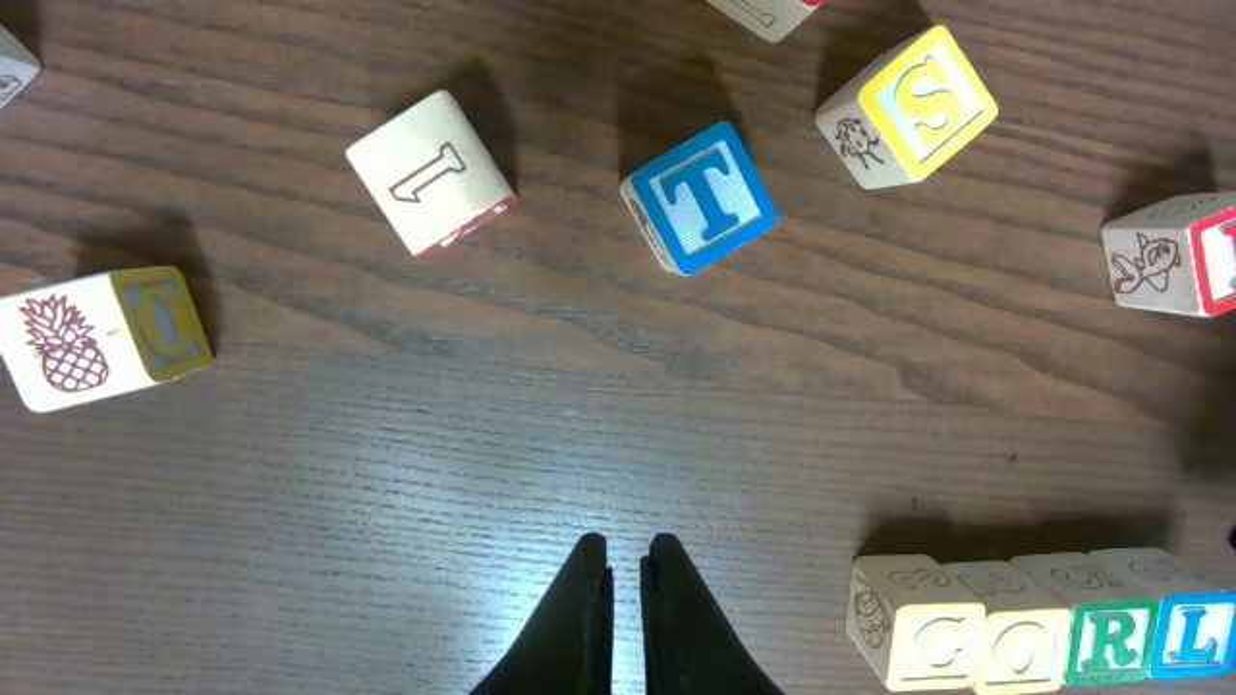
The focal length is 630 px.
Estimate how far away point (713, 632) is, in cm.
6.5
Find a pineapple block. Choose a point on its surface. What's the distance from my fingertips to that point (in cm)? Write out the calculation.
Where the fingertips would meet: pixel (615, 570), depth ≈ 9.5 cm
Pineapple block: pixel (101, 334), depth ≈ 15.3 cm
Forward = object depth − fingertip depth = 15.3 − 9.5 = 5.8 cm
Right of the fingertips ≈ -12.7 cm
Down from the fingertips ≈ -3.7 cm
Total distance = √(forward² + right² + down²) = √(5.8² + (-12.7)² + (-3.7)²) = 14.4 cm
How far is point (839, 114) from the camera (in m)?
0.175
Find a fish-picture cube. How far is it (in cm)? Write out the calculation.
Location: (698, 199)
Edges: (670, 150), (730, 252)
Size in pixels = √((730 − 670)² + (252 − 150)²) = 118 px
Physical size ≈ 3.0 cm
Distance from the camera = focal length × physical size / size in pixels = 630 × 3.0 / 118 = 16.0 cm
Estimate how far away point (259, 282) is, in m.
0.183
